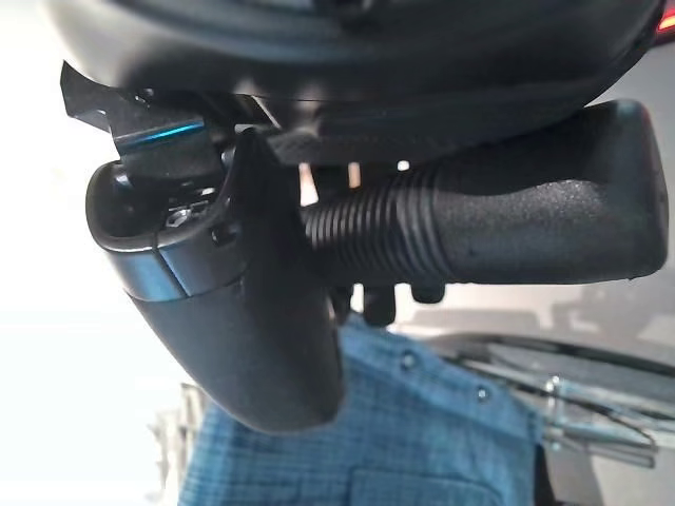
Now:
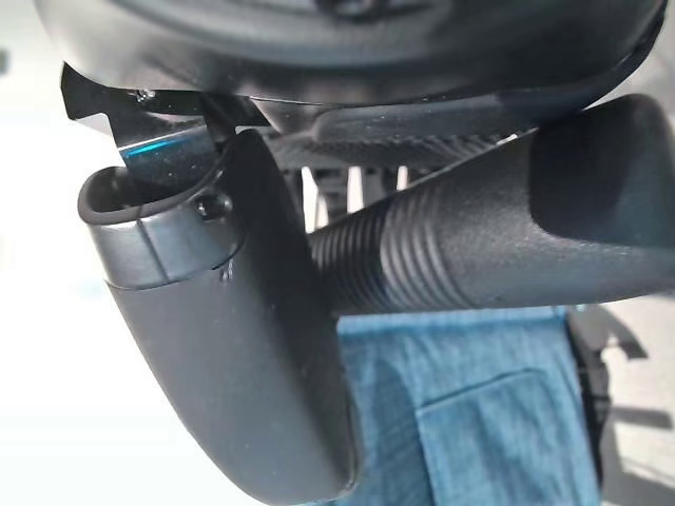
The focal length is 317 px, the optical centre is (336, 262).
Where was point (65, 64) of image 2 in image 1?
on the gripper
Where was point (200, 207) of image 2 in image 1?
moved
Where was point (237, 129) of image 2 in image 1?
on the gripper
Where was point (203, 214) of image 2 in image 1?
moved
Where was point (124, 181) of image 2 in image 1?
on the gripper
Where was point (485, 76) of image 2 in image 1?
on the gripper
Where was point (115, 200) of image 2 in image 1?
on the gripper
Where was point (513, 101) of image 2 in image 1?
on the gripper
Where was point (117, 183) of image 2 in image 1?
on the gripper
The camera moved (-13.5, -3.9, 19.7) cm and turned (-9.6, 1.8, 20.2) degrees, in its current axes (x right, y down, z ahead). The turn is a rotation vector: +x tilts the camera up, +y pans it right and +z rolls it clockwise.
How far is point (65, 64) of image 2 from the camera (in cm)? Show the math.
In image 1: it moves with the camera, so can't triangulate
Depth ~ 5.1 cm
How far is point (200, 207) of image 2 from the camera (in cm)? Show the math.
In image 1: it moved, so can't triangulate
Depth ~ 5.5 cm
